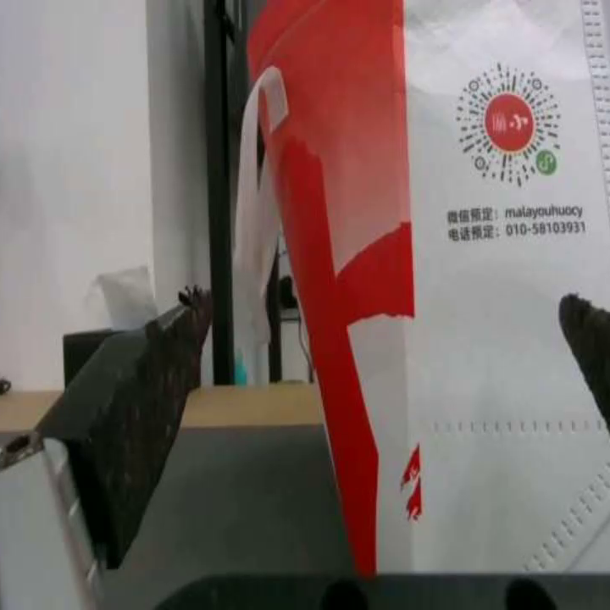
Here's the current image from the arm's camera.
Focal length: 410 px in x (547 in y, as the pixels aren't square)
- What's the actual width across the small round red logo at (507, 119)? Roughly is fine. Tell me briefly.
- The small round red logo at (507, 119) measures 0.02 meters across.
